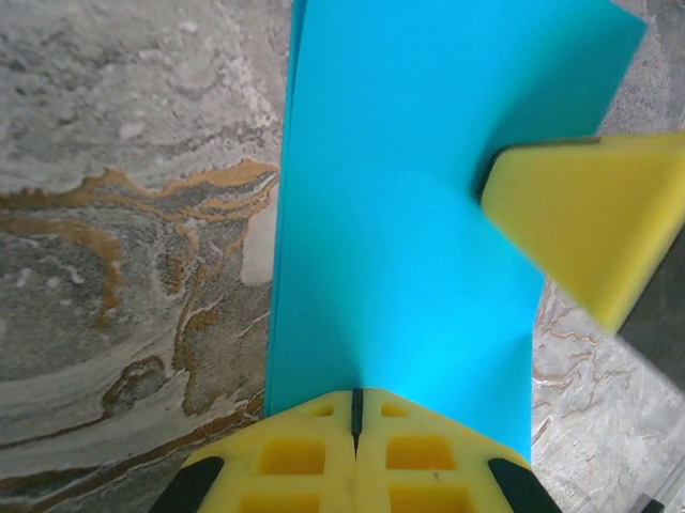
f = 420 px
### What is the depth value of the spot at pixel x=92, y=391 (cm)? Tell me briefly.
Maybe 5.9 cm.

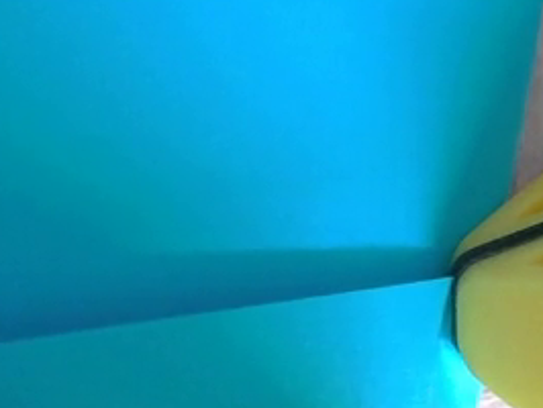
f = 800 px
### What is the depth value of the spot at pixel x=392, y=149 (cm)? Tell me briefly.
Maybe 9.4 cm.

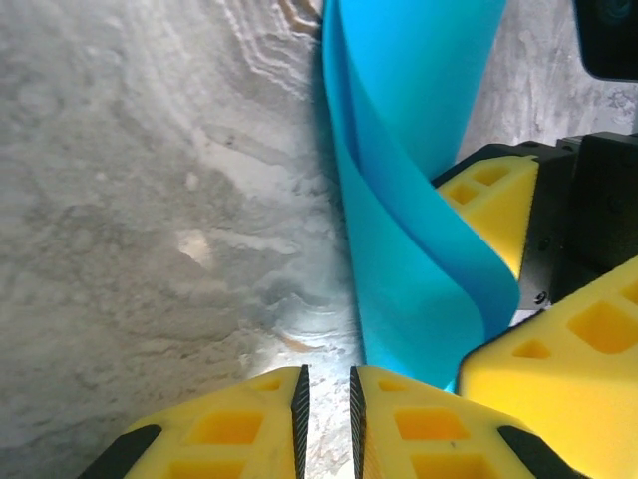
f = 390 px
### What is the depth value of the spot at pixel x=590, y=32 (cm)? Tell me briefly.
Maybe 10.9 cm.

